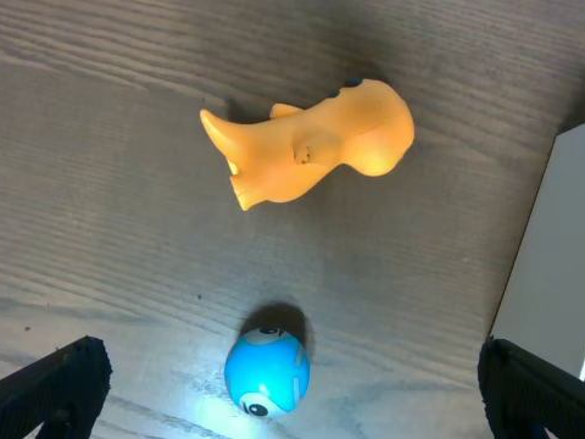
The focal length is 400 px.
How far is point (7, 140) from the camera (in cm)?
32.2
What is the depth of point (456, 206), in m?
0.32
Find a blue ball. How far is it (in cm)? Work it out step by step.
Pixel: (266, 370)
Edge pixels: (224, 373), (308, 373)
Apparent span = 308 - 224 = 84 px
True span: about 5.6 cm
Distance from the camera = focal length * true span / apparent span = 400 * 5.6 / 84 = 26.7 cm
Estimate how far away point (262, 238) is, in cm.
31.7
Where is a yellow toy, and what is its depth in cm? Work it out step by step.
Pixel: (352, 129)
Edge pixels: (227, 159), (413, 120)
Apparent span = sqrt((413 - 227)^2 + (159 - 120)^2) = 190 px
True span: about 13.1 cm
Distance from the camera = focal length * true span / apparent span = 400 * 13.1 / 190 = 27.6 cm
